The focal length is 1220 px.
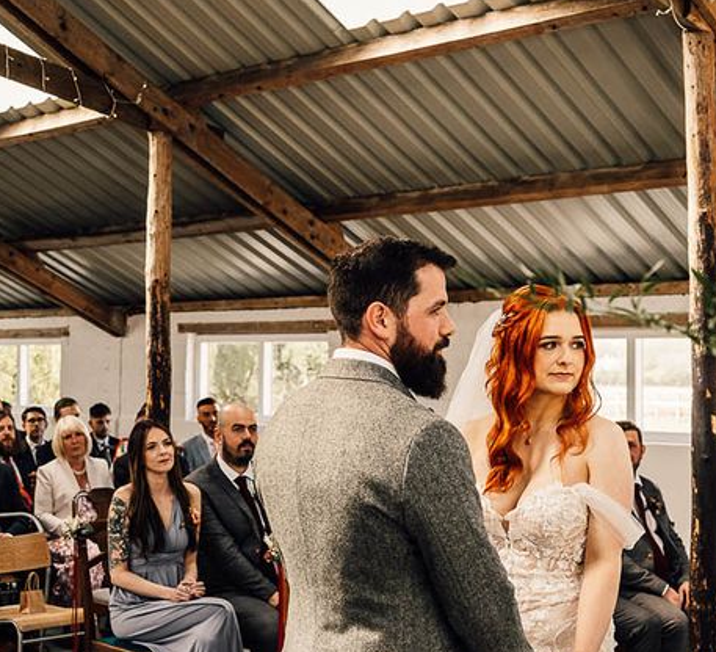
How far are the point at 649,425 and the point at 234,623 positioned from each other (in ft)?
16.9

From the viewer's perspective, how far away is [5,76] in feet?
26.9

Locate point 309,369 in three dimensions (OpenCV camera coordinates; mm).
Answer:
(-487, 429, 12370)

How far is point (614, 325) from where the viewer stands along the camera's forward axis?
958 cm

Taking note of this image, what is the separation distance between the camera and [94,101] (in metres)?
8.60

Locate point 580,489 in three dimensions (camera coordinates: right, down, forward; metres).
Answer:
(0.50, 0.37, 2.79)

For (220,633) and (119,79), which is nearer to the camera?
(220,633)

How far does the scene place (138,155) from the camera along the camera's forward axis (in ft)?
33.8

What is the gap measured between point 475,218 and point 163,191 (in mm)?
2402

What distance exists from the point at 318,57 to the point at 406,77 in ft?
1.94

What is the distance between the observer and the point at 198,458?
9.72 meters

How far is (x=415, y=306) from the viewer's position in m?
1.95

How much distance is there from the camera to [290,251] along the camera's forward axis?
439 inches

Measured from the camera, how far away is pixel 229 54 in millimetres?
8342

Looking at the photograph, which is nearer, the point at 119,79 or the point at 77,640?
the point at 77,640

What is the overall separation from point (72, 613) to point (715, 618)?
312 centimetres

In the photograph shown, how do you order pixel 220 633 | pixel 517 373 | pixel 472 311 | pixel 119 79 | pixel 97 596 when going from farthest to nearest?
pixel 472 311
pixel 119 79
pixel 97 596
pixel 220 633
pixel 517 373

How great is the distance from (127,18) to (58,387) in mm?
7176

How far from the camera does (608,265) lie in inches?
370

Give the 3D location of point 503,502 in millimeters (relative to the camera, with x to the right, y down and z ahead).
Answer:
(344, 415, 2914)

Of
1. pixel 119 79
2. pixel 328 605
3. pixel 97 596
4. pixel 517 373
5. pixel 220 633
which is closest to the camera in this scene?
pixel 328 605

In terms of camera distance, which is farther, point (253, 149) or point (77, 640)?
point (253, 149)

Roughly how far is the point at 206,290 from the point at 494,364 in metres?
9.99
